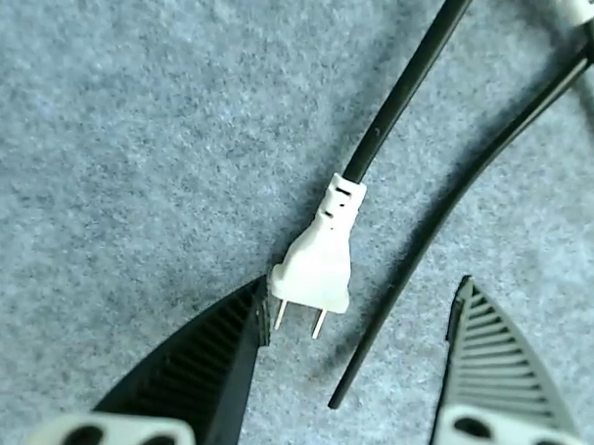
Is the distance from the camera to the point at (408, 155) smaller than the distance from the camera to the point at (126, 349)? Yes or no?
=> Yes
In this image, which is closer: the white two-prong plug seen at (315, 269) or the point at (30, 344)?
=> The white two-prong plug seen at (315, 269)
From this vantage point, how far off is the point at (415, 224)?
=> Approx. 13.1 cm
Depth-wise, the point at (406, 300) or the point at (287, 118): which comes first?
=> The point at (287, 118)
